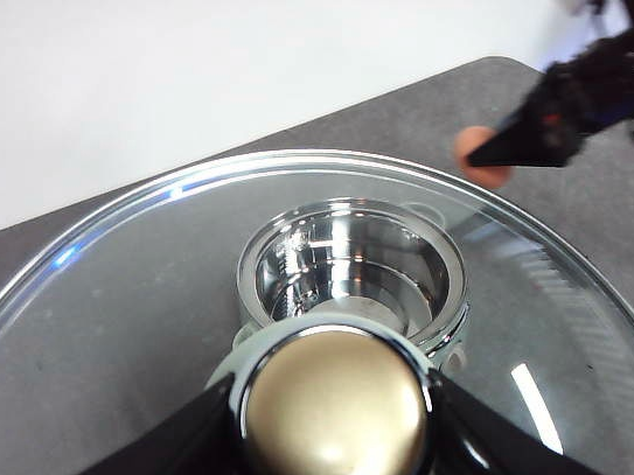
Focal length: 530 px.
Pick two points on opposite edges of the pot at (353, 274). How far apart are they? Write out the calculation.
Actual size ≈ 23.4 cm
Opposite edges: (237, 269), (467, 280)
Size in pixels = √((467 − 237)² + (280 − 269)²) = 230 px
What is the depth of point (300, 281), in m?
0.582
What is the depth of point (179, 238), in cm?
76.4
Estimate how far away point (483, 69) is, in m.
1.113
